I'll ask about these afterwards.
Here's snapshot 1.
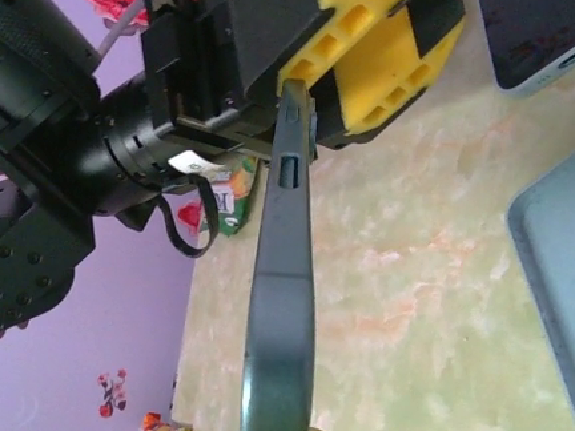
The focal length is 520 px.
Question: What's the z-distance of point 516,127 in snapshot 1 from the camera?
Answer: 10.5 inches.

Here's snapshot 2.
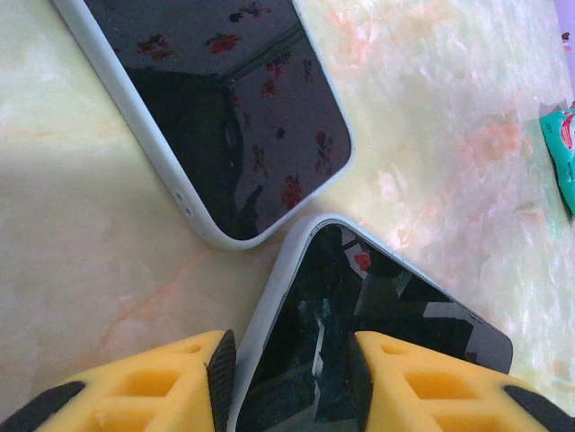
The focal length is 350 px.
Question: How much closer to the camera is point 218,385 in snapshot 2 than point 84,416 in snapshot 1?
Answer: 23.9 inches.

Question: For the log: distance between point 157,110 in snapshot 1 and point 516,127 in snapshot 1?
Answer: 7.0 inches.

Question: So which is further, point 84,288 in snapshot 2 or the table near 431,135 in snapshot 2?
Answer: The table near 431,135 in snapshot 2.

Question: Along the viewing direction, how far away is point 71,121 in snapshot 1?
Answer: 10.0 inches.

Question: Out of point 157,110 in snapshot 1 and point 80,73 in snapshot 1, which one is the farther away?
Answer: Point 80,73 in snapshot 1.

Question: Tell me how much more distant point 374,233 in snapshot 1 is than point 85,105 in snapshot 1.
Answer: 4.1 inches.

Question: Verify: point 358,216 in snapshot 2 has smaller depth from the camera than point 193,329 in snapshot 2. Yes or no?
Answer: No.

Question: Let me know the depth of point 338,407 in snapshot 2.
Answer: 4.4 inches.

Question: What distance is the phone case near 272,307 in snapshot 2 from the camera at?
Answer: 3.9 inches.

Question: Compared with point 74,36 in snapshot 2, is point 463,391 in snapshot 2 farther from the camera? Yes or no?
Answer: No.

